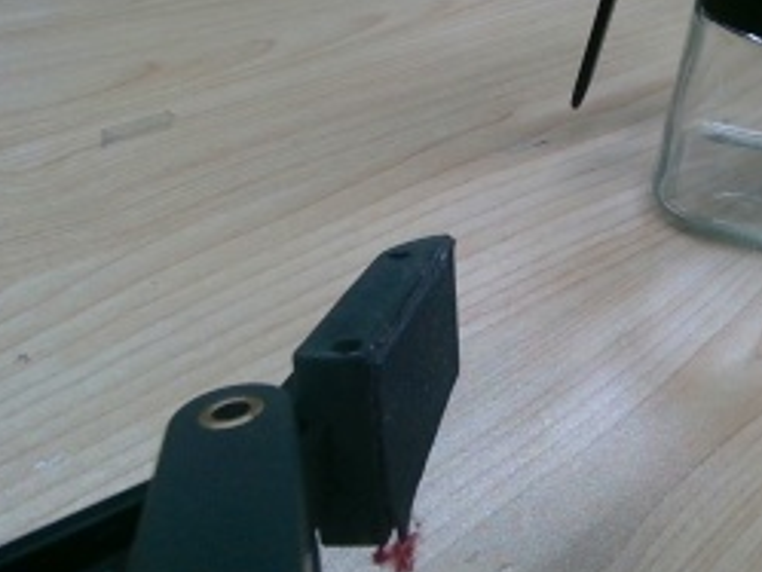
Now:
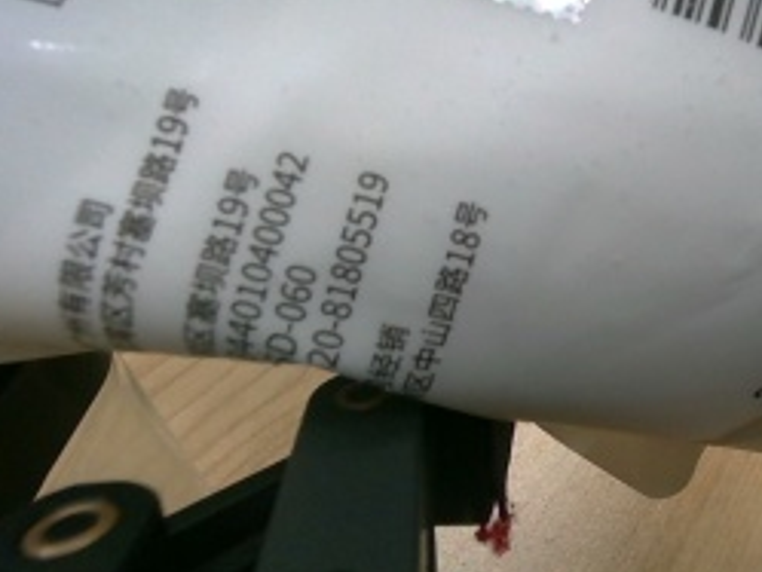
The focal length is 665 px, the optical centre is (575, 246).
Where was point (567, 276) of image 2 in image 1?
out of view
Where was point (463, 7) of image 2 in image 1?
out of view
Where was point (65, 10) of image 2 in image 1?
out of view
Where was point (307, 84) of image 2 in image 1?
out of view
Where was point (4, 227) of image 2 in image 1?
out of view
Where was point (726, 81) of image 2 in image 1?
out of view
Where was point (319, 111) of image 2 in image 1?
out of view
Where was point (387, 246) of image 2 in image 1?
out of view
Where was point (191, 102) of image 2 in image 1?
out of view
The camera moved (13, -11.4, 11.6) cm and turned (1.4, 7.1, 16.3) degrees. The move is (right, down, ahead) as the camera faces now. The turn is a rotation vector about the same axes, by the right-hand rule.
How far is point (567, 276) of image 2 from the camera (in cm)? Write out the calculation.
Match in image 1: out of view, so can't triangulate
Estimated depth: about 5.8 cm
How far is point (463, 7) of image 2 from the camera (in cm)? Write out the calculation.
Match in image 1: out of view, so can't triangulate
Estimated depth: about 5.5 cm
